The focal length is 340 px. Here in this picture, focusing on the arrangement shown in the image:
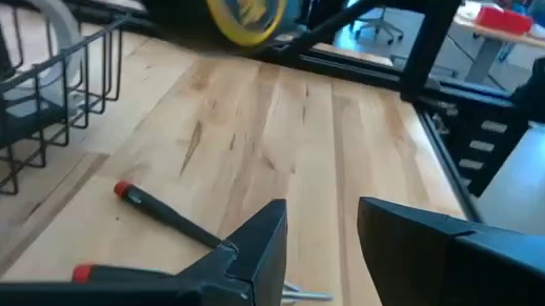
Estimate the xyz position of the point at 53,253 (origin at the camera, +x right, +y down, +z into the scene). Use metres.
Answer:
(-0.153, 0.071, 0.247)

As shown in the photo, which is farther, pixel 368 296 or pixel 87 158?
pixel 87 158

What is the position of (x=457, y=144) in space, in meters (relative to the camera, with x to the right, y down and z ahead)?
(0.345, -0.016, 0.613)

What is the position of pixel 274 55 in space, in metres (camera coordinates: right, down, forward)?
(0.004, -0.173, 0.607)

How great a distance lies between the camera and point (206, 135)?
40.4cm

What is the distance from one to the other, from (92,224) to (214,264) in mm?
248

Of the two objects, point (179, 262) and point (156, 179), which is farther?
point (156, 179)

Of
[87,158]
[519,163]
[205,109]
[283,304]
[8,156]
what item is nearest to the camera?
[283,304]

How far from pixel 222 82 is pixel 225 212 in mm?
282

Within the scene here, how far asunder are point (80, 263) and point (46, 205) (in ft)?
0.23

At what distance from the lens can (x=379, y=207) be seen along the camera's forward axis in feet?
0.30

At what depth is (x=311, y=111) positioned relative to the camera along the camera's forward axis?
49.7 cm

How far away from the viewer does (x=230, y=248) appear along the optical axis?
0.07 m

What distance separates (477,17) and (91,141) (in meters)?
2.05

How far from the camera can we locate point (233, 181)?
341 millimetres

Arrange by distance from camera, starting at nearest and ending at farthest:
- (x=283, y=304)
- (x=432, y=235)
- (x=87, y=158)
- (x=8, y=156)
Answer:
(x=432, y=235) → (x=283, y=304) → (x=8, y=156) → (x=87, y=158)

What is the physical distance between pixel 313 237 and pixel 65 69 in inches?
10.44

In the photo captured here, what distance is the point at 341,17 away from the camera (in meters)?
0.53

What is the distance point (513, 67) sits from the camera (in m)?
3.33

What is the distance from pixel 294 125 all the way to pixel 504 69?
12.247ft

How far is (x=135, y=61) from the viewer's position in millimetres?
548

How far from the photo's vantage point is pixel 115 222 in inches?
10.94

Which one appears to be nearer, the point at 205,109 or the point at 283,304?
the point at 283,304
